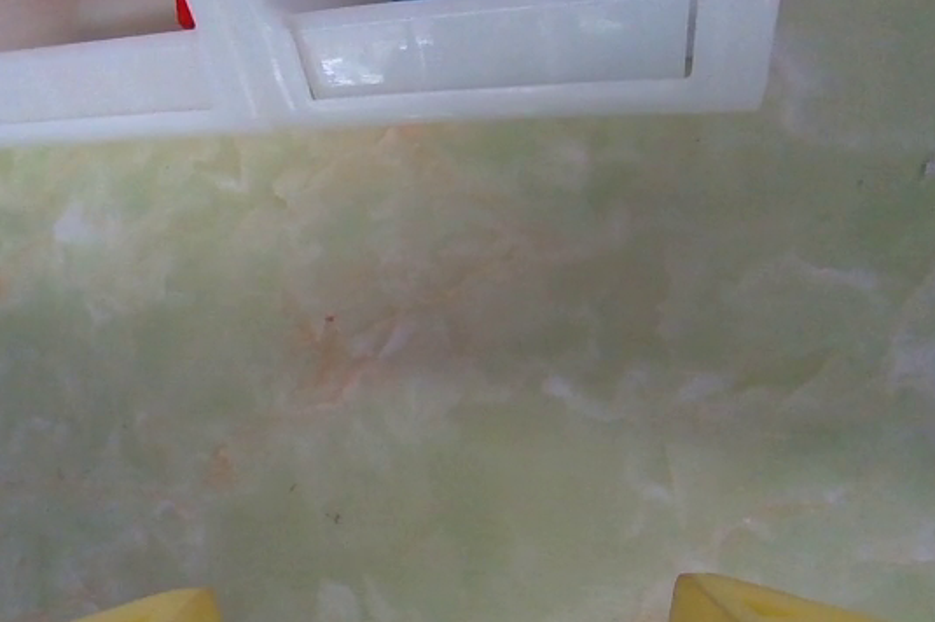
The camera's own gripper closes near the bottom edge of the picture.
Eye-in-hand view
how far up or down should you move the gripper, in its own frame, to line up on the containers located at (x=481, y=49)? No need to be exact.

Shift 3 inches up.

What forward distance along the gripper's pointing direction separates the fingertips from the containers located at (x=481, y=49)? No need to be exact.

Estimated 4 inches.

